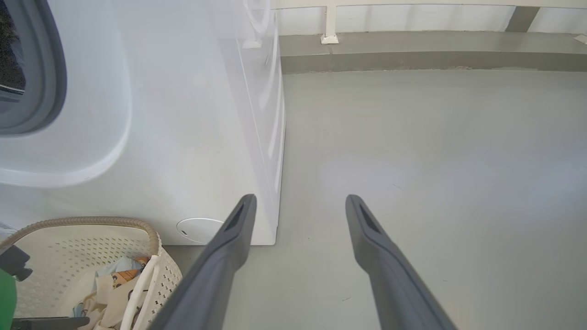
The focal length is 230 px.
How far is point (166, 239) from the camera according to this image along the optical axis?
398mm

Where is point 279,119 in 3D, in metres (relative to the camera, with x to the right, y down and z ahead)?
(-0.036, -0.108, 0.507)

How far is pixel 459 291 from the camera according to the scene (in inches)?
14.00

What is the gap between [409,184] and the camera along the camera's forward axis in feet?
1.669

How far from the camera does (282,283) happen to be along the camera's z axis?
38.7 cm

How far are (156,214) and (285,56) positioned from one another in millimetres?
718

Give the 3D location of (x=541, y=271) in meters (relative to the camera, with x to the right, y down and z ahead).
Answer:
(0.427, 0.180, 0.360)

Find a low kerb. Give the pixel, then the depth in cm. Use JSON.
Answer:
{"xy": [413, 46], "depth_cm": 85.5}

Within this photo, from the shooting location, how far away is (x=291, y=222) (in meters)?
0.463

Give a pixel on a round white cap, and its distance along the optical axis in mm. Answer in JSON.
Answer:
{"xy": [199, 228], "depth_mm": 364}

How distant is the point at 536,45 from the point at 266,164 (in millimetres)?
1238

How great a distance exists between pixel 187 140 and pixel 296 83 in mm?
719

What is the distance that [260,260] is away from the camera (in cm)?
41.7

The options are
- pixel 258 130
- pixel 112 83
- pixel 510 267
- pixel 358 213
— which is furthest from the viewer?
pixel 510 267

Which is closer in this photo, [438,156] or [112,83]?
[112,83]

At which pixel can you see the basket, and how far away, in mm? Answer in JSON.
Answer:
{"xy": [91, 222], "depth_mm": 340}

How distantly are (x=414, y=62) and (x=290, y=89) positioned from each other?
1.611 feet

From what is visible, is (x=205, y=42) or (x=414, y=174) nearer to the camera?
(x=205, y=42)

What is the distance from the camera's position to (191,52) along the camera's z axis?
0.526 ft

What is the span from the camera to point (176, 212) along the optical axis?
32.7cm
